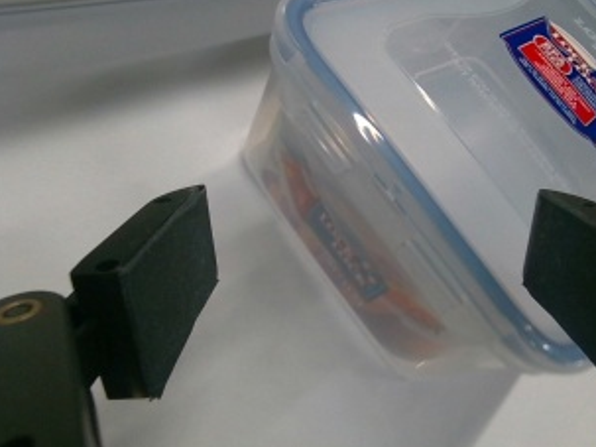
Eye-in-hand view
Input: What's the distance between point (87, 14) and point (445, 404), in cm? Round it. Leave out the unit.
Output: 20
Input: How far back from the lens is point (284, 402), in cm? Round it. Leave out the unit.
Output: 14
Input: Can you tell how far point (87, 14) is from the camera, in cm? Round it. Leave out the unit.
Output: 18
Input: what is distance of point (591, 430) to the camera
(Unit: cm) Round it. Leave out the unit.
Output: 17
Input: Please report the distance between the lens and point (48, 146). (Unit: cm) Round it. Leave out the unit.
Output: 15
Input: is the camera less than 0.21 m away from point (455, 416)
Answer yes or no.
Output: yes
